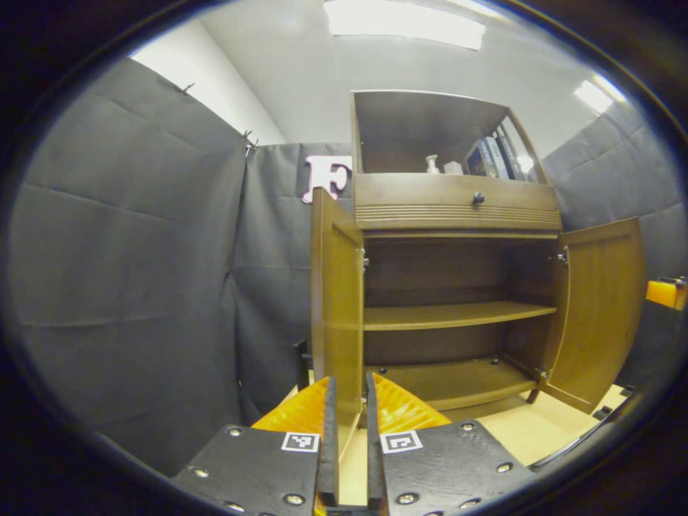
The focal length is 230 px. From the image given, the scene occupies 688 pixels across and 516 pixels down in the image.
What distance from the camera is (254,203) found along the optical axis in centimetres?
79.6

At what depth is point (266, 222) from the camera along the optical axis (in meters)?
0.793

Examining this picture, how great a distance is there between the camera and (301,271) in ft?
2.583

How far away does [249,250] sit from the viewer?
786 mm

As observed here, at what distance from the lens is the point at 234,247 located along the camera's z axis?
785mm

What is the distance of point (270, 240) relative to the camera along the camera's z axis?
2.591ft

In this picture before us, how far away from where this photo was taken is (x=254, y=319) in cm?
77.1
